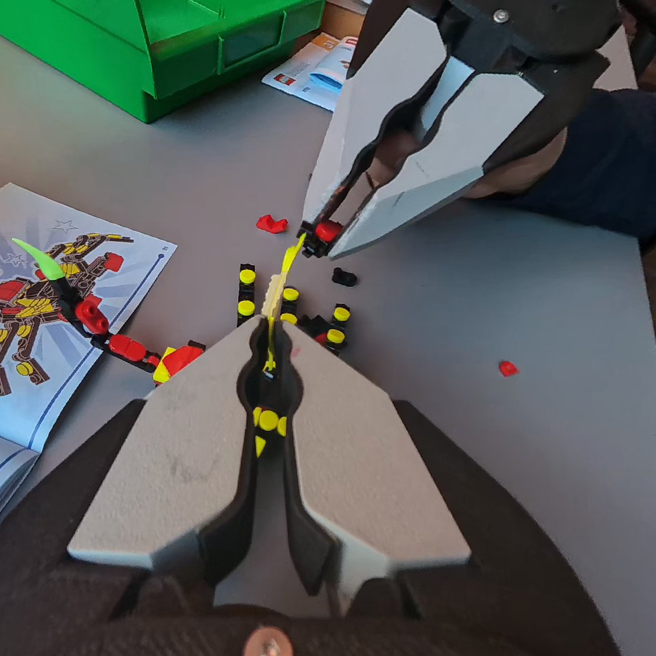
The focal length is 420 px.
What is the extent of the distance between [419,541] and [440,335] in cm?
19.1

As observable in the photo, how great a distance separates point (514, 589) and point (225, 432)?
55 millimetres

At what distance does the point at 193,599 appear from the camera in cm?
6.8

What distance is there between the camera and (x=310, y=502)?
70 millimetres

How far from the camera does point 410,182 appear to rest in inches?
6.38

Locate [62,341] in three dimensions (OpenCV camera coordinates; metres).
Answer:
(-0.121, 0.006, 0.177)

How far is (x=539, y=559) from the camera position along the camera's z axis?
0.066 meters

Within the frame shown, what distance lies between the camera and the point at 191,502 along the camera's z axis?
0.221ft

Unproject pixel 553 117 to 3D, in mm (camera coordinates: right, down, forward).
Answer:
(83, -78, 179)

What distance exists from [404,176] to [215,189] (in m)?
0.155

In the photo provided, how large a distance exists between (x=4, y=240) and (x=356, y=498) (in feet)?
0.743

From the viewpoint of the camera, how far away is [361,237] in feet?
0.532

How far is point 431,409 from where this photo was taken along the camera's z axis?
0.218m

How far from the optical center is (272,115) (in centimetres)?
34.3

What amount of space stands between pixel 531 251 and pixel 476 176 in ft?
0.566

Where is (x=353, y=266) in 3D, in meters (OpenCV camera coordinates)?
(0.013, -0.037, 0.265)

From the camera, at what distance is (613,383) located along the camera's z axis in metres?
0.262
